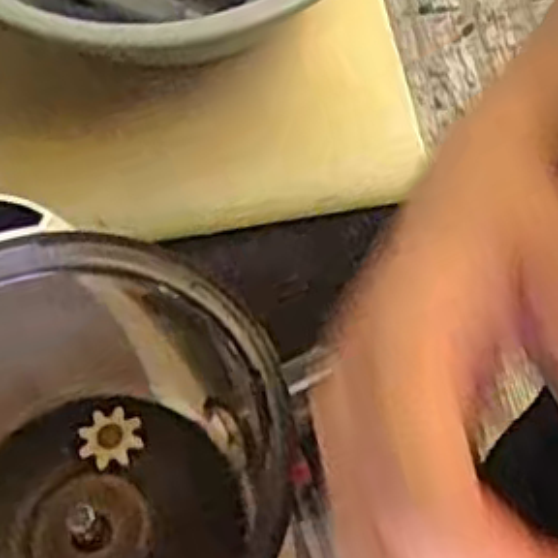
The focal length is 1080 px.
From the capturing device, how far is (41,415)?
0.433 m

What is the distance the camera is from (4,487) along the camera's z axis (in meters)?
0.416

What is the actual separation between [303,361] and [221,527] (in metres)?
0.072

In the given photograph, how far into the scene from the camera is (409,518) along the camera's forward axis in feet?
0.669

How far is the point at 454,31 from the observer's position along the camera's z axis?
1884 mm

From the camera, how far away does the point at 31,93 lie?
0.720 meters

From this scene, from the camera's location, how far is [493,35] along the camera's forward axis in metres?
1.855

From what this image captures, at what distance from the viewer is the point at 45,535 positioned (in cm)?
40.4

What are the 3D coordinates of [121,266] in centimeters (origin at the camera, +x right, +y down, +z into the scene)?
(-5.3, -0.5, 37.0)

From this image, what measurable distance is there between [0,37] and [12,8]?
0.068 metres

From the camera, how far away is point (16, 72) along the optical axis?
69.9 centimetres

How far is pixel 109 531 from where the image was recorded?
0.405 meters

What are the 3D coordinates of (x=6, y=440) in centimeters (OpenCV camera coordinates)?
(-10.4, 6.1, 42.9)

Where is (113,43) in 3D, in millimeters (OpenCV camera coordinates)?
(-96, -136, 622)

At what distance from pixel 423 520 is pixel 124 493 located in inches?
8.96
